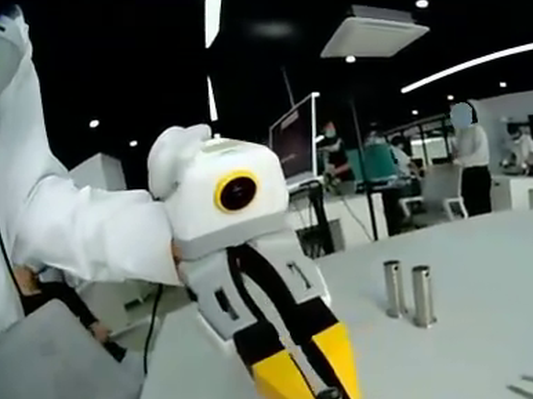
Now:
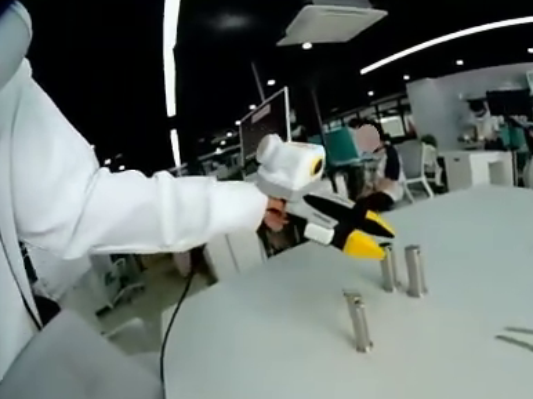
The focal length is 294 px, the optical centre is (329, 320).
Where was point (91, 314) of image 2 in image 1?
[114, 306]
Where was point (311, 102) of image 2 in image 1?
[351, 117]
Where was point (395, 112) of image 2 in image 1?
[439, 133]
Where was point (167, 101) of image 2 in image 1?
[210, 105]
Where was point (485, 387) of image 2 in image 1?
out of view
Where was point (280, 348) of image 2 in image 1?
hidden
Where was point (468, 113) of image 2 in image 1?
[508, 137]
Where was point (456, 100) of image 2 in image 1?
[499, 123]
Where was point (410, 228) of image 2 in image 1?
[431, 249]
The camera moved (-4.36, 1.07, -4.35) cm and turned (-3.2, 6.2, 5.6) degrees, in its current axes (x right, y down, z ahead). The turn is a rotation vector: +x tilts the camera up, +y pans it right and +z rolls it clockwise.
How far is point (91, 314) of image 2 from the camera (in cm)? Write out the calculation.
Same point in image 1: (114, 306)
Lens distortion: too large to triangulate
Estimated depth ≈ 276.7 cm
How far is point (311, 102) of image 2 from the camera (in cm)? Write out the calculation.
Same point in image 1: (351, 117)
Lens distortion: too large to triangulate
Estimated depth ≈ 157.2 cm
